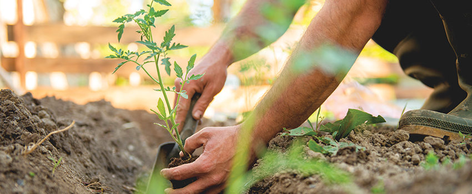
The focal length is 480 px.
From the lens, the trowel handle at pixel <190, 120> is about 106 cm away.
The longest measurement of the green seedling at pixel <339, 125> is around 18 cm.
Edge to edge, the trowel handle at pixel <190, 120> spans 3 cm.
